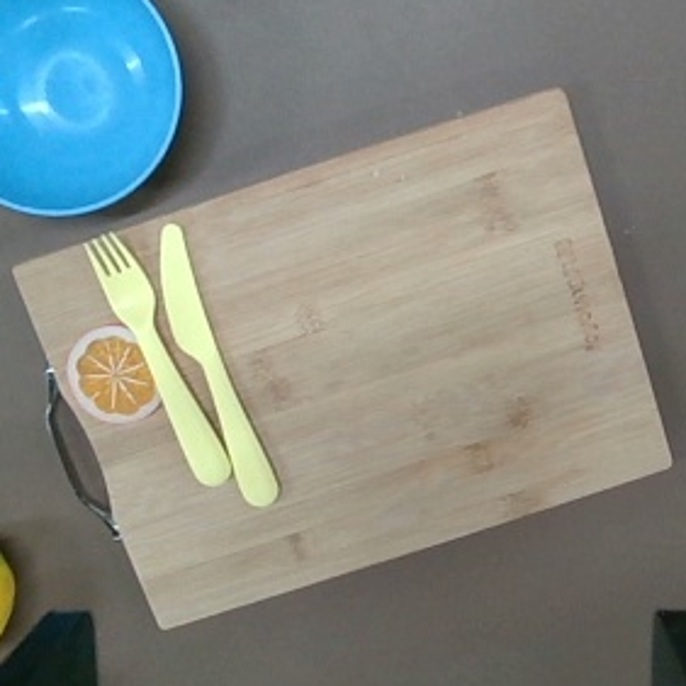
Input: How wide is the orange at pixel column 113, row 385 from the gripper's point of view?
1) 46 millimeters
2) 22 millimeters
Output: 1
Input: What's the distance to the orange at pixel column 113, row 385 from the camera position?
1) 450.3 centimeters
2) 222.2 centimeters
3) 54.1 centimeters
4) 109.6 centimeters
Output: 3
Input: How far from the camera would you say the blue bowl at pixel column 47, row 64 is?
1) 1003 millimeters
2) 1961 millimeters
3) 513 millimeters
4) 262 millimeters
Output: 3
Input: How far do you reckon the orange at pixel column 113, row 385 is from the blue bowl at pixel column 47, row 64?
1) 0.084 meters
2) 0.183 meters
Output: 2
